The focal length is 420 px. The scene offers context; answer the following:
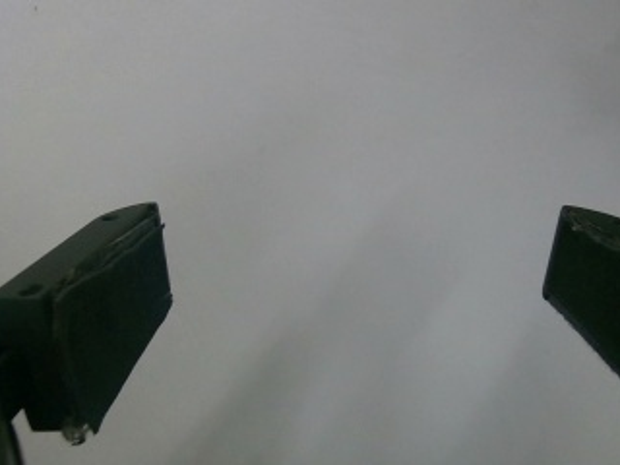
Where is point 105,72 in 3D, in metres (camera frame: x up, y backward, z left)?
(0.086, -0.230, 0.110)

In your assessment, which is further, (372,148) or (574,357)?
(372,148)

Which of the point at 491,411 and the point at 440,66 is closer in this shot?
the point at 491,411

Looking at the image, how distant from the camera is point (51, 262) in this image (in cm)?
7.0

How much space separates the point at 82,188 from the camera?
195 millimetres

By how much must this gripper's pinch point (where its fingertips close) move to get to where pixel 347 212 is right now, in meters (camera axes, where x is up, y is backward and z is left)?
(0.011, -0.076, -0.002)

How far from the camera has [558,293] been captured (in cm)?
8.7

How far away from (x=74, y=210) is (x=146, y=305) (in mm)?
128

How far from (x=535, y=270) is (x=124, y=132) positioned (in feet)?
0.660

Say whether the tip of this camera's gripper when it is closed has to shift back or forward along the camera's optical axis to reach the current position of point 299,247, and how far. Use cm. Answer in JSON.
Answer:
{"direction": "forward", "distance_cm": 6.9}

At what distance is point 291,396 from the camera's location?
152mm

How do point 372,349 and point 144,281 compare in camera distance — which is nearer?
point 144,281

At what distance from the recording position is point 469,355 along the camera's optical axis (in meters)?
0.158

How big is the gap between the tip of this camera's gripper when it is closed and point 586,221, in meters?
0.050

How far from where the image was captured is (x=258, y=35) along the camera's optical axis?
0.800 feet

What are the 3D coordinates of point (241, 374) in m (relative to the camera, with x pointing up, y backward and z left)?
(-0.053, -0.156, 0.025)

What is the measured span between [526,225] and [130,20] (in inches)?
9.66

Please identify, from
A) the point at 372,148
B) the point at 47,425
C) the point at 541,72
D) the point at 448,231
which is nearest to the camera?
the point at 47,425

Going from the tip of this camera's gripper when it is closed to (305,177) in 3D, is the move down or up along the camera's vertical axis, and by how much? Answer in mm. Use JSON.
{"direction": "up", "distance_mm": 28}

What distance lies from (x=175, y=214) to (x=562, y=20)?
25.7cm

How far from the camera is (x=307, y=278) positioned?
173mm

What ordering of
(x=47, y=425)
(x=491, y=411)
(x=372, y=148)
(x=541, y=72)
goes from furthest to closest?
1. (x=541, y=72)
2. (x=372, y=148)
3. (x=491, y=411)
4. (x=47, y=425)

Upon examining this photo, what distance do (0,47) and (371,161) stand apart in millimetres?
215

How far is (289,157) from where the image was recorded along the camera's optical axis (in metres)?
0.202

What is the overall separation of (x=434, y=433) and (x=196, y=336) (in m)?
0.094

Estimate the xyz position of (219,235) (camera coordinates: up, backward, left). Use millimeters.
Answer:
(-1, -183, 39)

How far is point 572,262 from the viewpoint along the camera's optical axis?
8.3 cm
